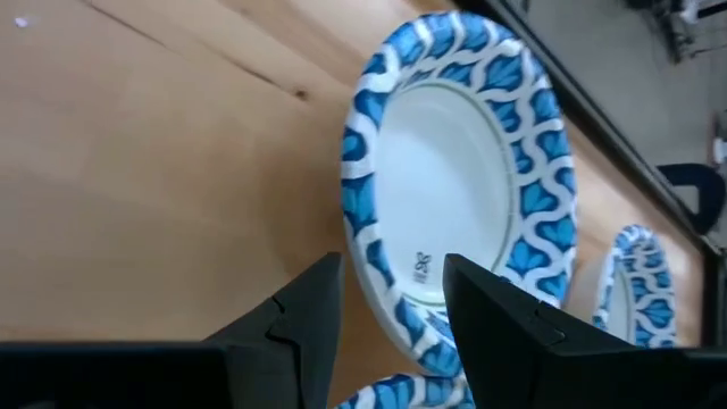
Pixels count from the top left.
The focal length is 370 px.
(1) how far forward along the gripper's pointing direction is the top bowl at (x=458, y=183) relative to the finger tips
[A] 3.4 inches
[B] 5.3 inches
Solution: B
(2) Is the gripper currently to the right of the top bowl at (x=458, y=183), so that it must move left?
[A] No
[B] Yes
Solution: A
